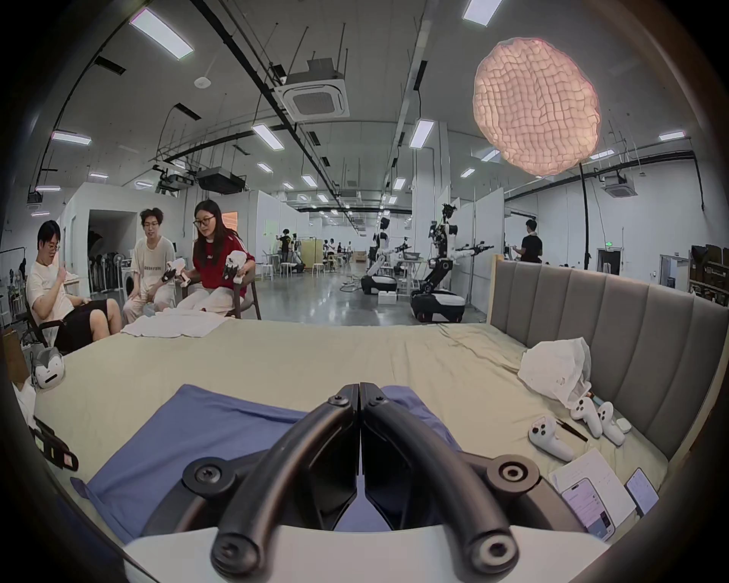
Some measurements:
distance to point (252, 186) minus distance to point (437, 138) (feet) ... 4.4
point (224, 128)/point (472, 165) farther from lens ... point (472, 165)
deeper of point (215, 294) and point (179, 332) ... point (215, 294)
point (437, 138) / point (224, 128) distance (feet) ... 20.2
point (472, 140) observed depth (feet) ... 17.4
